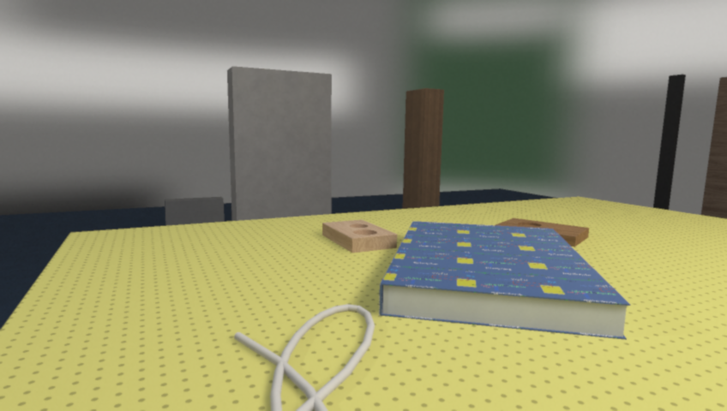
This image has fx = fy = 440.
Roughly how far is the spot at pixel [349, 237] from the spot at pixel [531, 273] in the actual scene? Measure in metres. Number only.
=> 0.217
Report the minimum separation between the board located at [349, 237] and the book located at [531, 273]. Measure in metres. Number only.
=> 0.013
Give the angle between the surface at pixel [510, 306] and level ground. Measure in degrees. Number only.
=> 90
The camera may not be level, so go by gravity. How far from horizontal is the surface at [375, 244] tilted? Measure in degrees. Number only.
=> 90
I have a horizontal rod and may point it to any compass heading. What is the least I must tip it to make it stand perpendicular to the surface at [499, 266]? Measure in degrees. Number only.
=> 90
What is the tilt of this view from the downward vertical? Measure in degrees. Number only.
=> 81
